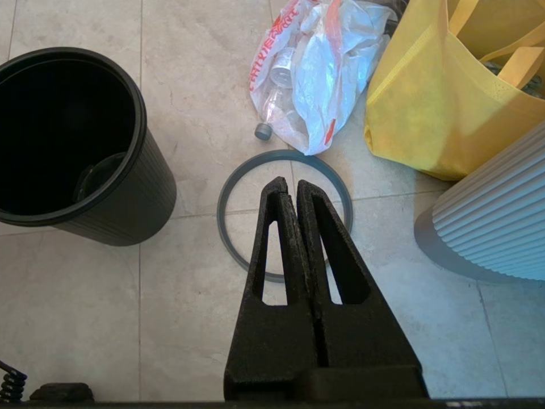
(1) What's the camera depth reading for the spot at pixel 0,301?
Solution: 64.1 cm
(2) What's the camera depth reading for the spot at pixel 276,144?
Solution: 72.6 cm
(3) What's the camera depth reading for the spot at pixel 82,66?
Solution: 51.2 cm
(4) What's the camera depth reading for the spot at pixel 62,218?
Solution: 42.8 cm
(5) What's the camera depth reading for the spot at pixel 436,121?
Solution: 57.0 cm
